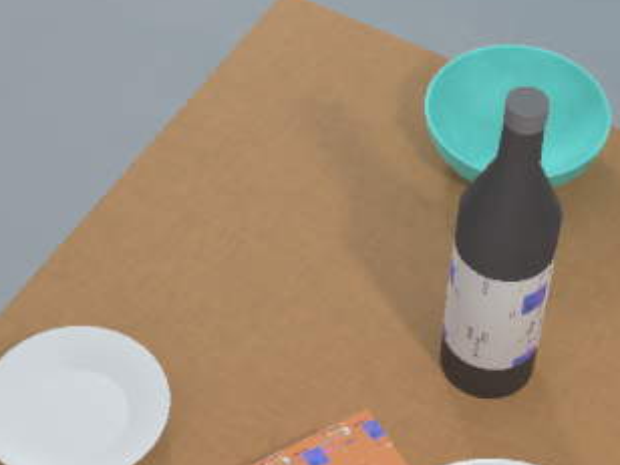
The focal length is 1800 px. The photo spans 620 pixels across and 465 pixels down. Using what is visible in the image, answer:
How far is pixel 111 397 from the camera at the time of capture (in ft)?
4.693

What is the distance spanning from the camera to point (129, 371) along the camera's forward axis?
1.439 m

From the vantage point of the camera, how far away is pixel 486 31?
2.781 meters

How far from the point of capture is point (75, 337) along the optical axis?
145.3 centimetres

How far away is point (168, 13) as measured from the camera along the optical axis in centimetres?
279.2

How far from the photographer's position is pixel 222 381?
1.448 meters

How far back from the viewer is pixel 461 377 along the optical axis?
4.704 ft

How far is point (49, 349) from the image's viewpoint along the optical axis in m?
1.448

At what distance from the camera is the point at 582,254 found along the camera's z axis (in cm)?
153.9
